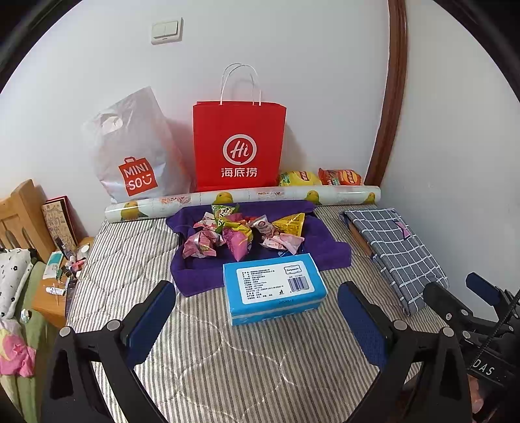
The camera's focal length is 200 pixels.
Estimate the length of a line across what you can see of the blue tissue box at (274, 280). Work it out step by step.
True size ≈ 9.7 cm
Edge pixels: (271, 258), (279, 316)
Size in pixels = √((279 − 271)² + (316 − 258)²) = 59 px
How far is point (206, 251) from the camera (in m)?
0.362
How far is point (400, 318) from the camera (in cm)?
30.0
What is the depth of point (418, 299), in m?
0.308
